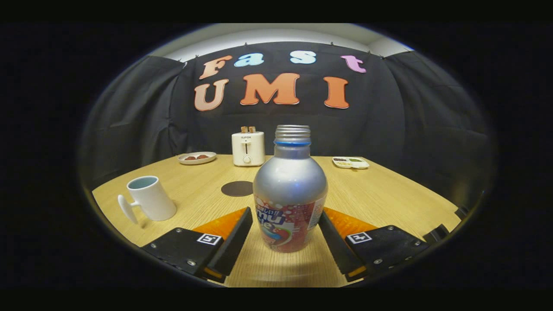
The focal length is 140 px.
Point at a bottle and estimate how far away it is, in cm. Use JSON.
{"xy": [290, 190], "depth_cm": 10.0}
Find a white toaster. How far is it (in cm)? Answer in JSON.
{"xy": [248, 148], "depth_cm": 56.8}
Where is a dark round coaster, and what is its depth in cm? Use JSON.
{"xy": [237, 188], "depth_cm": 36.3}
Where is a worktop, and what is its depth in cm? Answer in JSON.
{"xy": [389, 194], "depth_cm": 28.2}
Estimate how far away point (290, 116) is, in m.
0.773
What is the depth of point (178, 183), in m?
0.351
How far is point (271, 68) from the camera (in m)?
0.701
